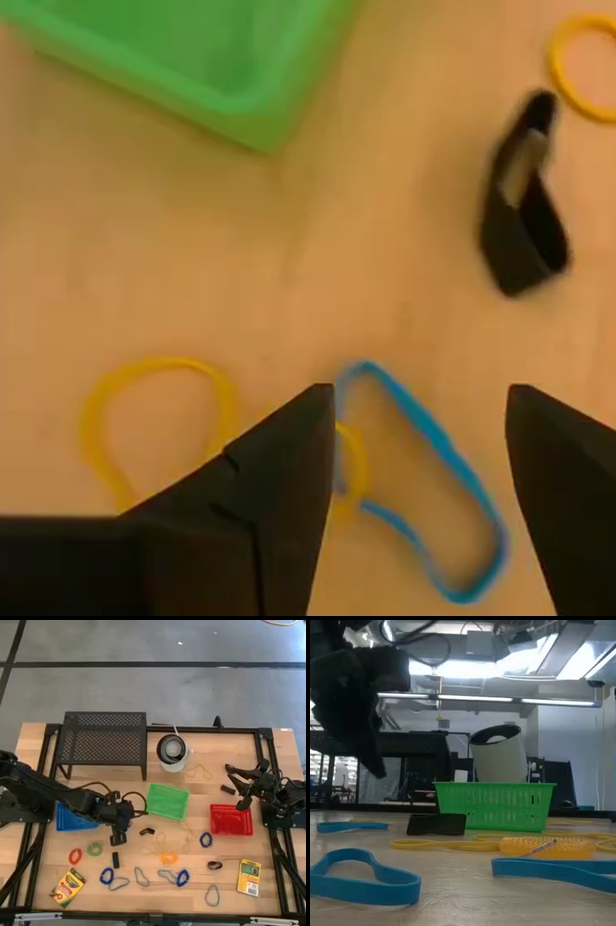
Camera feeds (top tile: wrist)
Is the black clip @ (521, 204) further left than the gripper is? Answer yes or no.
no

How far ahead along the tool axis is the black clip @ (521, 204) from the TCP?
0.068 m

